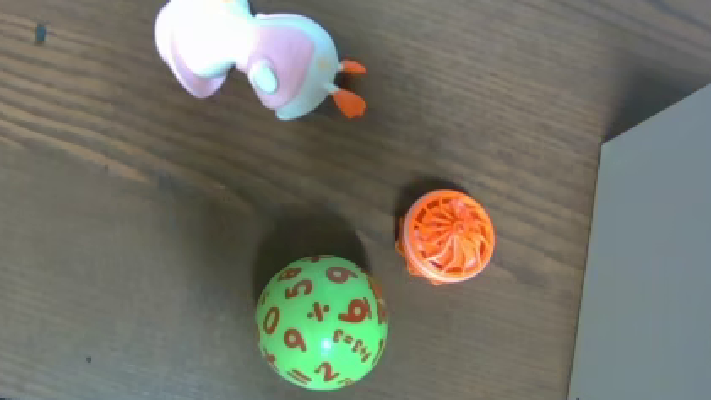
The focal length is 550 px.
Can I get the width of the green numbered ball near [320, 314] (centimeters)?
6.0
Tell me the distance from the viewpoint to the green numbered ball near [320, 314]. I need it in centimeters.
24.6
